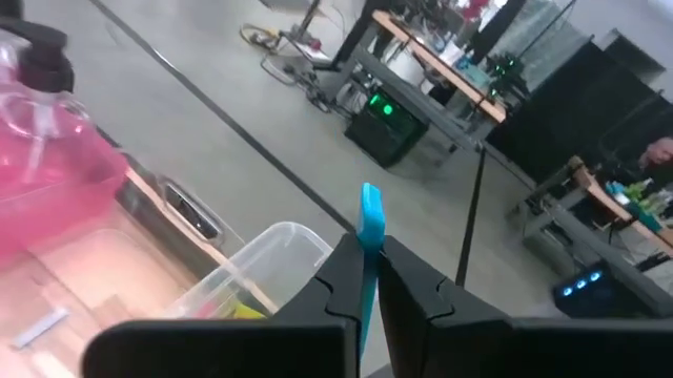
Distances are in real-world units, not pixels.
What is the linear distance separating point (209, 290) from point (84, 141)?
197 mm

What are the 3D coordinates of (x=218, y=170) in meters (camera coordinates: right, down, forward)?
(-0.670, -0.116, 1.910)

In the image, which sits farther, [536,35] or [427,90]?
[536,35]

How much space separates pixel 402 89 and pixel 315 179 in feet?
3.718

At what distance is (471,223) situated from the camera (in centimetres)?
309.8

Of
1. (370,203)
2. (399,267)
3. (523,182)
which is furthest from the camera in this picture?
(523,182)

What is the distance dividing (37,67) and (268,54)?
3.247m

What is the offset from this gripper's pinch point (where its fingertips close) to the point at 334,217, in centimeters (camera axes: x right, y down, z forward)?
(-3.1, 14.8, 205.1)

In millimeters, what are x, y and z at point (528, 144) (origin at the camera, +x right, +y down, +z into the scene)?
(2607, -647, 4672)

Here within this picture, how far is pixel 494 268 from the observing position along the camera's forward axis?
9.001ft

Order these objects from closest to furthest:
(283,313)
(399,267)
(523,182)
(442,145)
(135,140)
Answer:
(283,313), (399,267), (135,140), (442,145), (523,182)

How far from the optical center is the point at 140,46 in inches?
90.17

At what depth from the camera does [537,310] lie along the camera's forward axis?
2.649m

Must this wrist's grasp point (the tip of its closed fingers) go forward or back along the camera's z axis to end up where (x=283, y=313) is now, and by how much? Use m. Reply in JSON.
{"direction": "back", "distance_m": 0.049}

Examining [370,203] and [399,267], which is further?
[370,203]

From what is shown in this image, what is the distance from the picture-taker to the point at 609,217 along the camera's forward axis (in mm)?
2859

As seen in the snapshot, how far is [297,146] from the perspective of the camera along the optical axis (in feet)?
8.048

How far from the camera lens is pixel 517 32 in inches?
150.23

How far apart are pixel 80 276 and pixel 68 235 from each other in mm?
47

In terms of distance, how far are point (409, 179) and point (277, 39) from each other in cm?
189.9

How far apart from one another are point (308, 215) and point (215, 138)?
0.739 m

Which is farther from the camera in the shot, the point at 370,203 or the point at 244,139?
the point at 244,139

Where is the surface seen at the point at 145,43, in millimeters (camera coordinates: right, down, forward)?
(-1320, -1015, 2330)

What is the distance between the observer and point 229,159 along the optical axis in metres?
2.017

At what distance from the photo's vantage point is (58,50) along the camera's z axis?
0.245 meters

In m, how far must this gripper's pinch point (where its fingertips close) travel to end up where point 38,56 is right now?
0.284

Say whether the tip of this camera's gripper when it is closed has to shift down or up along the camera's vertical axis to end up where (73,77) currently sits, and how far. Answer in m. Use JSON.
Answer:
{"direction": "up", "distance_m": 0.108}
